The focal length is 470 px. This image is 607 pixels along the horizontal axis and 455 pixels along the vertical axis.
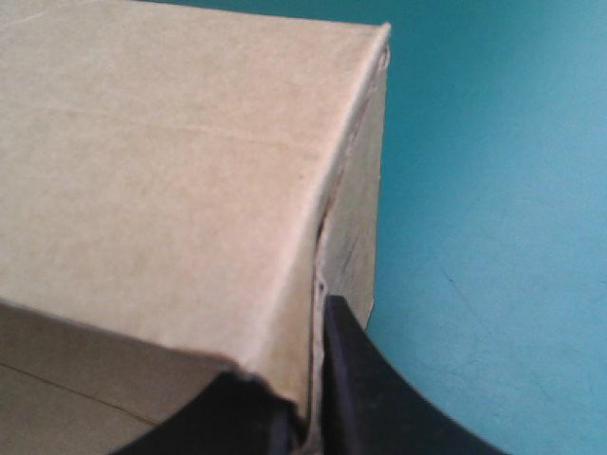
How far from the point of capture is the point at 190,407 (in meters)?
0.07

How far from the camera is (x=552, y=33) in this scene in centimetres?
32.6

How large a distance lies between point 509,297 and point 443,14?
0.22 meters

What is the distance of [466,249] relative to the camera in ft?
0.89

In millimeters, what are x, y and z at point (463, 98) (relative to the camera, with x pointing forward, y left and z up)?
(319, -109, 73)

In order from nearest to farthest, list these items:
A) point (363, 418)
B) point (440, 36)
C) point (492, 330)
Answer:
point (363, 418), point (492, 330), point (440, 36)

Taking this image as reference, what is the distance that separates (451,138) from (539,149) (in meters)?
0.05

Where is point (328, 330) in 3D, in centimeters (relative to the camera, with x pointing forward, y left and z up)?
(9.8, -0.5, -2.6)

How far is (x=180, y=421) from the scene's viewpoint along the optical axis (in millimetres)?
67

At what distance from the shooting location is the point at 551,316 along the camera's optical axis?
245 millimetres

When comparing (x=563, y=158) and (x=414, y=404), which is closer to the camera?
(x=414, y=404)

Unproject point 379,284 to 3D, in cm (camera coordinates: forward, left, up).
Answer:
(27.3, -4.5, -4.6)

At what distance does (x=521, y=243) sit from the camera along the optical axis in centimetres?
26.6

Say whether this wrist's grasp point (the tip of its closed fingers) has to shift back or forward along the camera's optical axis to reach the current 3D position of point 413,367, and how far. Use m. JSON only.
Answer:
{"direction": "forward", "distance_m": 0.127}

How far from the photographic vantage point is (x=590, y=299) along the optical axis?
24.4cm

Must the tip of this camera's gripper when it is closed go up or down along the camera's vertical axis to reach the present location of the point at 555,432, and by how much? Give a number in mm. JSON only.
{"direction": "down", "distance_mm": 75}

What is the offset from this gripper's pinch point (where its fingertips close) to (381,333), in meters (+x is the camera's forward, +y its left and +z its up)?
(0.138, -0.043, -0.039)

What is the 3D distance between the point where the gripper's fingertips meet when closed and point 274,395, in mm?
48

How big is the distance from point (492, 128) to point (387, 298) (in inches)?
5.16

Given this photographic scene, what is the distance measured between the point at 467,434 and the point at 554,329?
0.686 ft

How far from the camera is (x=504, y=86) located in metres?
0.32

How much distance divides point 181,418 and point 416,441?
0.03 meters

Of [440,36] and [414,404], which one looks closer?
[414,404]

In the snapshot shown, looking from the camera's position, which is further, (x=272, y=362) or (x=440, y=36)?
(x=440, y=36)

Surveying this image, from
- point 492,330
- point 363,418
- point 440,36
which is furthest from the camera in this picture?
point 440,36

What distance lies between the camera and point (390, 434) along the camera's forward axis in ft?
0.21

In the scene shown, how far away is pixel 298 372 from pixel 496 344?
190 mm
